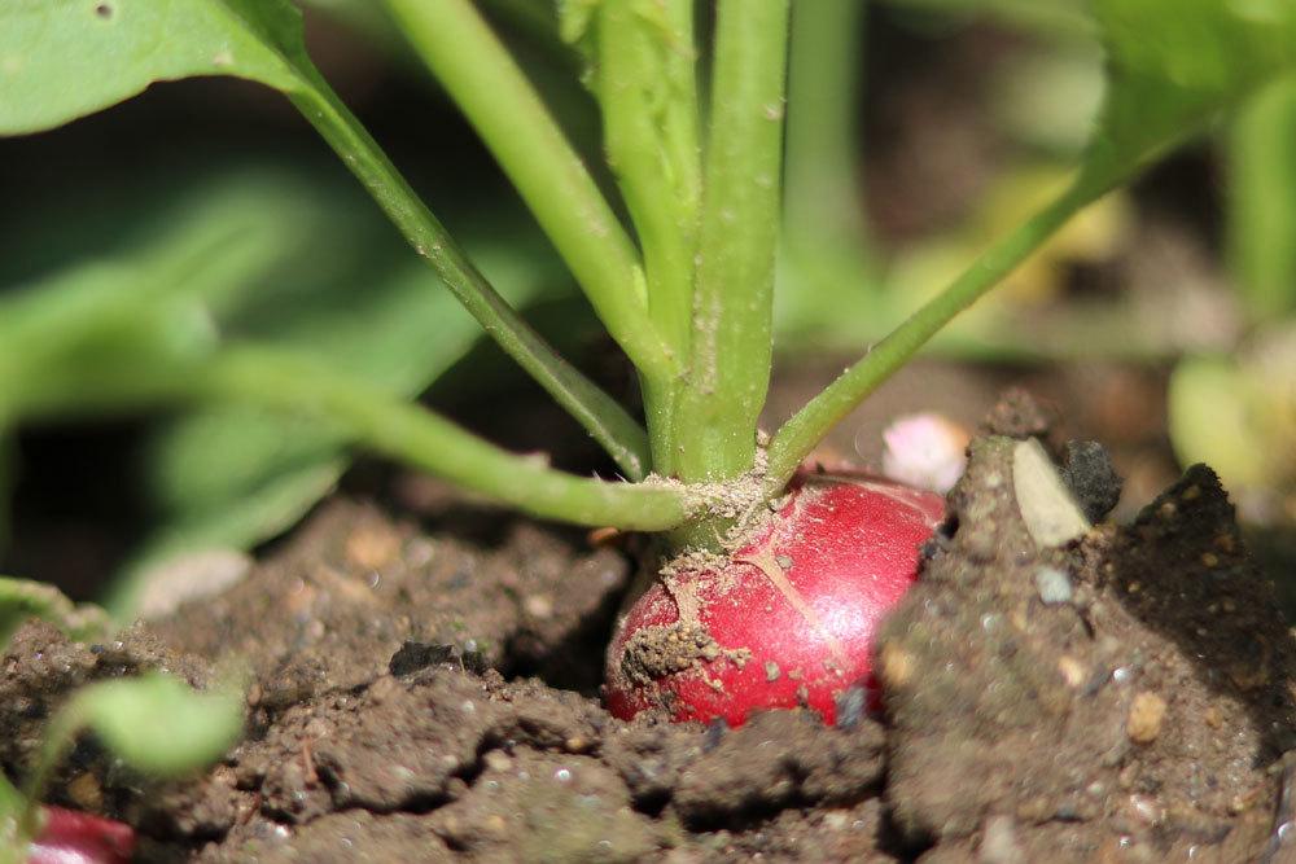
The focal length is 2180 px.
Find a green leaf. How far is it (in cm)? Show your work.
Location: (331, 327)
Endpoints: (109, 606), (494, 222)
Span in the image = √((494 − 109)² + (606 − 222)²) = 544 px
Physical span ≈ 5.3 cm
Depth = focal length × physical span ÷ span in the image = 2180 × 5.3 ÷ 544 = 21.2 cm
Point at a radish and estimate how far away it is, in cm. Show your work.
Location: (774, 609)
Endpoints: (611, 710), (942, 505)
Span in the image = √((942 − 611)² + (710 − 505)²) = 389 px
Physical span ≈ 2.9 cm
Depth = focal length × physical span ÷ span in the image = 2180 × 2.9 ÷ 389 = 16.3 cm
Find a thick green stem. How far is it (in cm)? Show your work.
Location: (433, 441)
Endpoints: (211, 363), (670, 526)
Span in the image = √((670 − 211)² + (526 − 363)²) = 487 px
Physical span ≈ 3.2 cm
Depth = focal length × physical span ÷ span in the image = 2180 × 3.2 ÷ 487 = 14.3 cm
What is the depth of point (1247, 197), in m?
0.240
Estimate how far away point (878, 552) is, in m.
0.163
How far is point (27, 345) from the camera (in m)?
0.125
